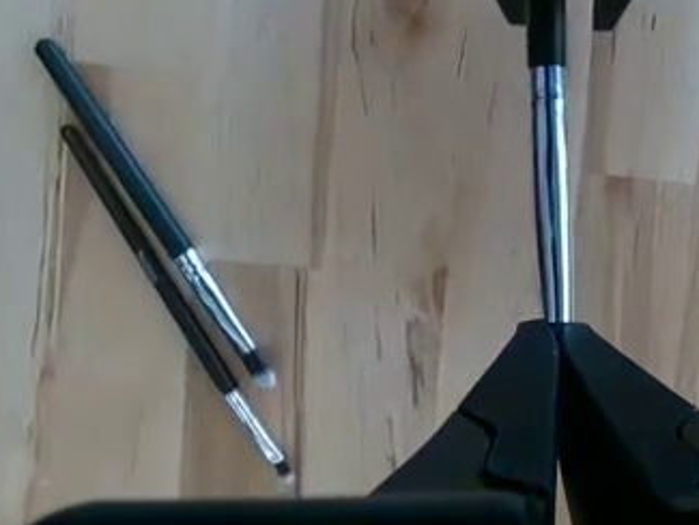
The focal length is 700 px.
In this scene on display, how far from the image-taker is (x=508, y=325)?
0.249 m

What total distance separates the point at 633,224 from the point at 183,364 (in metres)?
0.168

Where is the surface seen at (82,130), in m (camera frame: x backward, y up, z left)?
(-0.257, 0.045, 0.088)

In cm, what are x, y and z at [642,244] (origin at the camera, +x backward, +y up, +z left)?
(-24.0, 0.6, -10.6)

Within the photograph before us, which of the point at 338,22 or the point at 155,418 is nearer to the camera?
the point at 338,22

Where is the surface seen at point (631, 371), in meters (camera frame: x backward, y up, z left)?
(-0.082, -0.014, -0.035)

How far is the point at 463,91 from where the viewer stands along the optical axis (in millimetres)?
241

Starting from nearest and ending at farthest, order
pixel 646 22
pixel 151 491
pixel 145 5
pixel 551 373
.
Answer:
pixel 551 373 → pixel 646 22 → pixel 145 5 → pixel 151 491

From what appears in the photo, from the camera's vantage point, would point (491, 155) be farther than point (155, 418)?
No

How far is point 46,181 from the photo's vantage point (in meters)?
0.261

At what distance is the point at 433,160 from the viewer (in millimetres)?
245

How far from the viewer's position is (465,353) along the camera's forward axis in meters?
0.252

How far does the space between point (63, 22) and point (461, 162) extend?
0.142 m

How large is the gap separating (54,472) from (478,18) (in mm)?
218

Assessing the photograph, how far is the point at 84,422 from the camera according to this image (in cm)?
27.0

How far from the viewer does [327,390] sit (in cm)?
25.9

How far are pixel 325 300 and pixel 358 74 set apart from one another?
0.080 m

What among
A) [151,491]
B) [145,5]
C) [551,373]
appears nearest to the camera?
[551,373]

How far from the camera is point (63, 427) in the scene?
271 mm

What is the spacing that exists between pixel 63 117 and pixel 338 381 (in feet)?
0.427

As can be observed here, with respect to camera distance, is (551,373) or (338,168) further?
(338,168)

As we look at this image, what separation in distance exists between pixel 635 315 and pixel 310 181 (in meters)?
0.127

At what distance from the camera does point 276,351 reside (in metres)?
0.260
